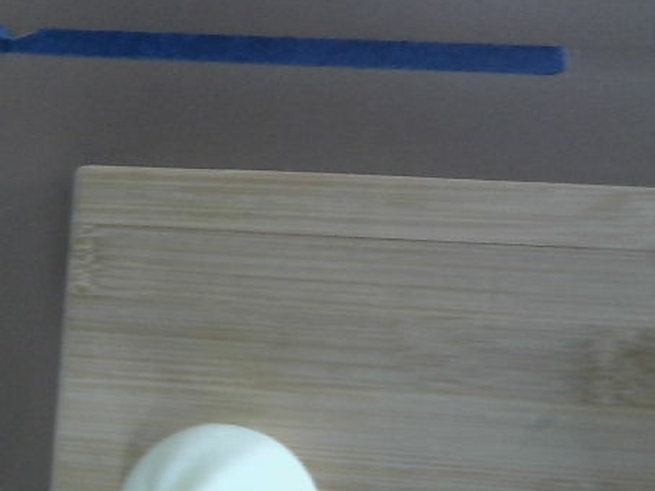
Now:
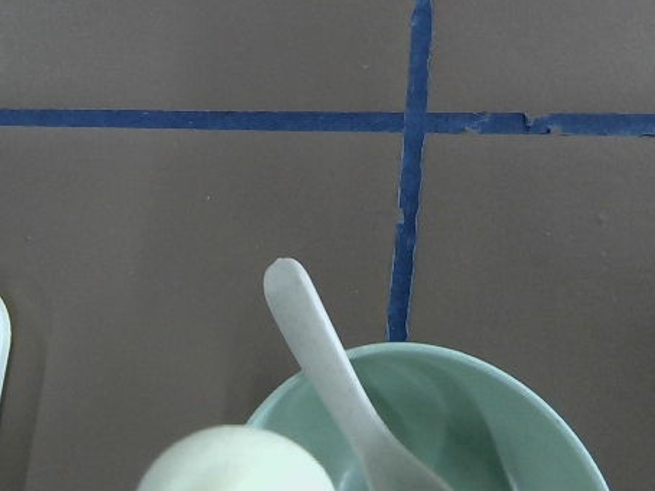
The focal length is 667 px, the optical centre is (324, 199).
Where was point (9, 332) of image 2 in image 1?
out of view
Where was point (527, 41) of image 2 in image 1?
out of view
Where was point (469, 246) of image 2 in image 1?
out of view
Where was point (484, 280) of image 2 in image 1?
out of view
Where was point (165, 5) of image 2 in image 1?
out of view
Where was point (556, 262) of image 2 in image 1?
out of view
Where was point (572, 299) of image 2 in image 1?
out of view
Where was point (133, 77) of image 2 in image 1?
out of view
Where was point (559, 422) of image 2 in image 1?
out of view
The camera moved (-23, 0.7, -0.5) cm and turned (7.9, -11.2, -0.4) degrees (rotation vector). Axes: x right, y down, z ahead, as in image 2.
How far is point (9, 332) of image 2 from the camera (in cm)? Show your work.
Match in image 1: out of view, so can't triangulate
Depth by eye ≈ 33.6 cm
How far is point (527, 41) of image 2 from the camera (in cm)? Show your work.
Match in image 1: out of view, so can't triangulate
Depth by eye ≈ 30.4 cm
